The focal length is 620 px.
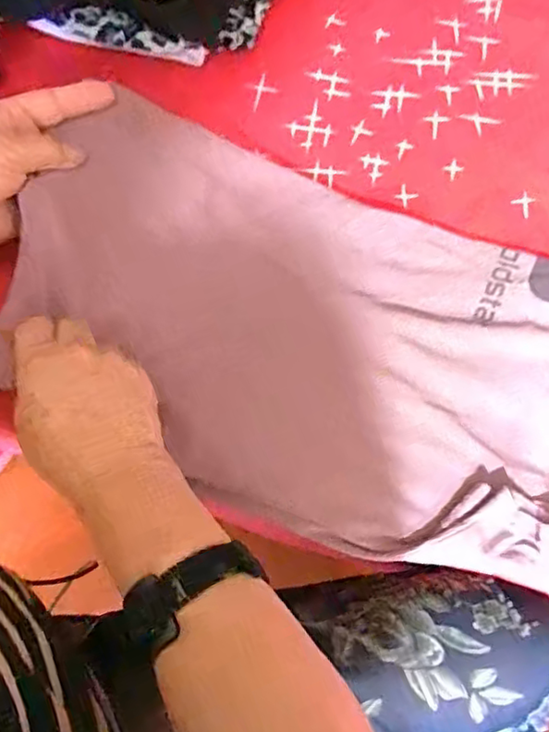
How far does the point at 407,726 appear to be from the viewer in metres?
0.36

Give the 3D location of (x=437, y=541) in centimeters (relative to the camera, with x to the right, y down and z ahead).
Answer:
(10.4, 11.4, 37.3)

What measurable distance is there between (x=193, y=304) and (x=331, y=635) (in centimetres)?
24.5

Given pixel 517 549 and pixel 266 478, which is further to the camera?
pixel 266 478

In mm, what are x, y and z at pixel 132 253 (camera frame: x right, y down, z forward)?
(-97, -72, 456)

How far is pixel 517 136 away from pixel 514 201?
0.06 metres

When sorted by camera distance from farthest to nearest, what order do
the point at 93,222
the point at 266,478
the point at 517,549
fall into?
1. the point at 93,222
2. the point at 266,478
3. the point at 517,549

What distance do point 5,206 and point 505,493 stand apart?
37.5 cm

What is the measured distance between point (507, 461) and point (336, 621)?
154 millimetres

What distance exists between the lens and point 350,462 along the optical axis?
408mm

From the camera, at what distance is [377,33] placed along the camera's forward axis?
0.54 metres

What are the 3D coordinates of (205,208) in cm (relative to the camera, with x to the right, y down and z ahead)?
(-4.7, -10.6, 47.0)

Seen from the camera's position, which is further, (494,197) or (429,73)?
(429,73)

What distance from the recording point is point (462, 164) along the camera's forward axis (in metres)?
0.49

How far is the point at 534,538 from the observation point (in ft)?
1.21

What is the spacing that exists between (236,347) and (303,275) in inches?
2.79

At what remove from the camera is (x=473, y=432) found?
406 millimetres

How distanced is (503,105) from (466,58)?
0.05m

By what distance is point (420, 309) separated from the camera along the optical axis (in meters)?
0.44

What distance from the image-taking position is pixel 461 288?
0.44 m

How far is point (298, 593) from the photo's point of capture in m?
0.40

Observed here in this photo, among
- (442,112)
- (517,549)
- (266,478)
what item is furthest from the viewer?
(442,112)
